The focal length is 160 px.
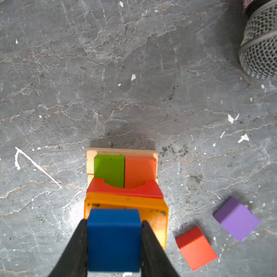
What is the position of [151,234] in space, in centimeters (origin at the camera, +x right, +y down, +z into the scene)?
(0.6, 4.6, 8.1)

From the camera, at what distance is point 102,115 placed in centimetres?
16.8

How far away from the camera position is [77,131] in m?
0.167

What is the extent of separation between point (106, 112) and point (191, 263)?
180 mm

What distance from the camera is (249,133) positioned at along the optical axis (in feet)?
0.605

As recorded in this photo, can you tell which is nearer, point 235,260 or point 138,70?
point 138,70

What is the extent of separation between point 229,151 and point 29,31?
0.815 ft

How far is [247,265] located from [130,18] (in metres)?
0.290

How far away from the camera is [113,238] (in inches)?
3.25

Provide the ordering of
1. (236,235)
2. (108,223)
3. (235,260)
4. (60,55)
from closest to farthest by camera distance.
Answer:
1. (108,223)
2. (60,55)
3. (236,235)
4. (235,260)

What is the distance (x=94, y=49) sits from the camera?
0.525ft

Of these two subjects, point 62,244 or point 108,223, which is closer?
point 108,223

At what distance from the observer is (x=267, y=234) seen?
19.9 cm

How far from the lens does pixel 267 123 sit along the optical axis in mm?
185

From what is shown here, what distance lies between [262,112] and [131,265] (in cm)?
18.7

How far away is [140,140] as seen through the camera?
17.5 cm

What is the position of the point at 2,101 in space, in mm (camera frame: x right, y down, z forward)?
(-156, -40, 156)
